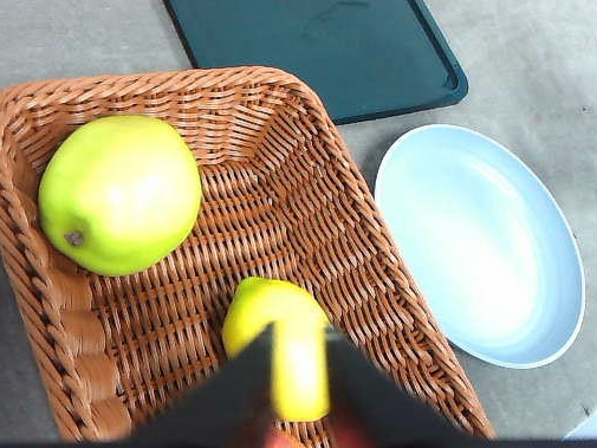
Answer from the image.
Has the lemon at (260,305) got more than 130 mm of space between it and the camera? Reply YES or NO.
YES

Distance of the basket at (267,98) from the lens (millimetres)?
340 mm from the camera.

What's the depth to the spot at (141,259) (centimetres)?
The depth is 25.4 cm.

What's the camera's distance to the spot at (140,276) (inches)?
11.7 in or so.

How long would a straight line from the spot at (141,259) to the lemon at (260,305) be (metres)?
My estimate is 0.062 m.

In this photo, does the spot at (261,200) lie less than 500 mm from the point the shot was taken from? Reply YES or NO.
YES

